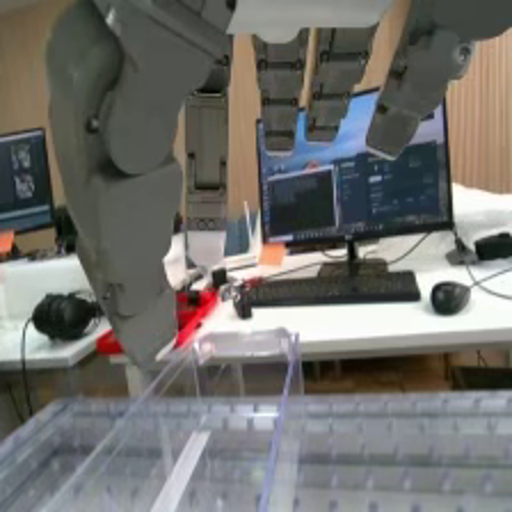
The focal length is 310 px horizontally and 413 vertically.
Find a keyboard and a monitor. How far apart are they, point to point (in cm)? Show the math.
Keyboard: at (394, 286), depth ≈ 72.2 cm
Monitor: at (339, 190), depth ≈ 92.0 cm
Difference across the image ≈ 21.2 cm
Depth difference = 92.0 − 72.2 = 19.8 cm
Total distance = √(difference across the image² + depth difference²) = √(21.2² + 19.8²) = 29.0 cm
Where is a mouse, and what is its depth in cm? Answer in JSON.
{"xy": [446, 300], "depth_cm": 58.8}
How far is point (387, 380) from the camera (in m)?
1.668
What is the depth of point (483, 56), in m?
2.072
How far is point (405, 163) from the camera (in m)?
0.855
